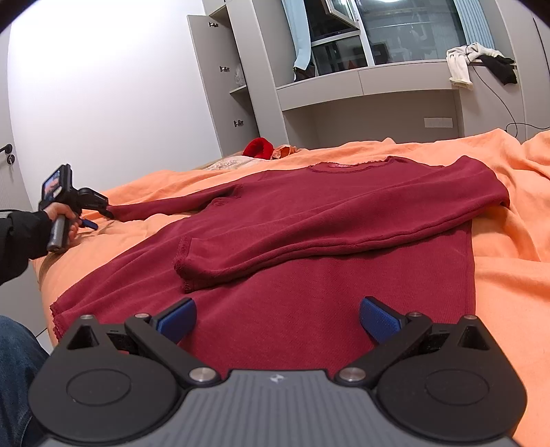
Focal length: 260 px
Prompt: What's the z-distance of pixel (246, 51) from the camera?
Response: The camera is 1.766 m from pixel (246, 51).

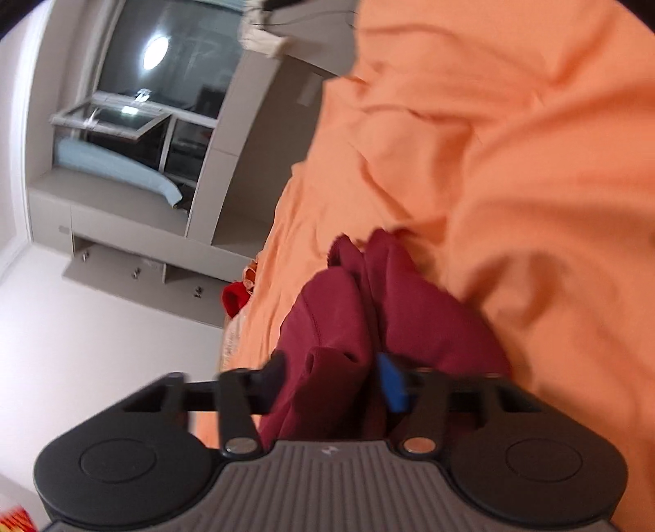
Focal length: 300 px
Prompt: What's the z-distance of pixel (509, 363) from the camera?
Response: The camera is 0.117 m from pixel (509, 363).

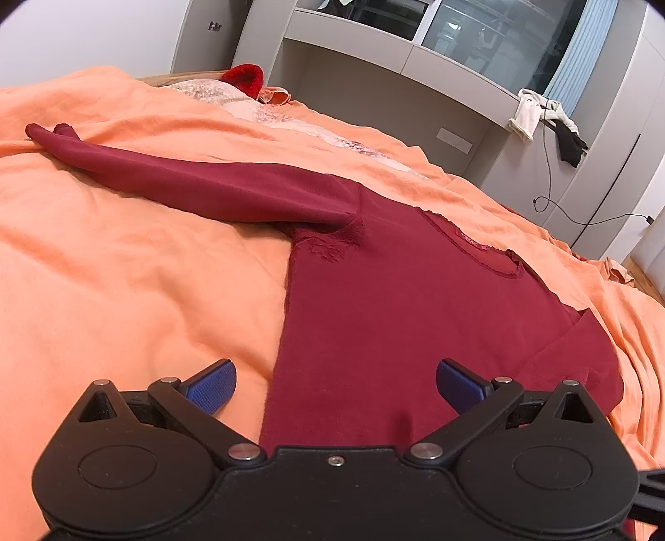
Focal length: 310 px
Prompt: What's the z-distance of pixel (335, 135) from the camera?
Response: The camera is 0.758 m from pixel (335, 135).

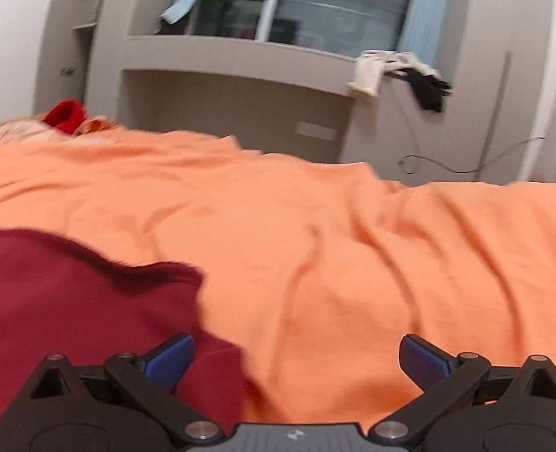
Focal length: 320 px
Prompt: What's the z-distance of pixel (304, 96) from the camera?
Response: The camera is 2.049 m from pixel (304, 96).

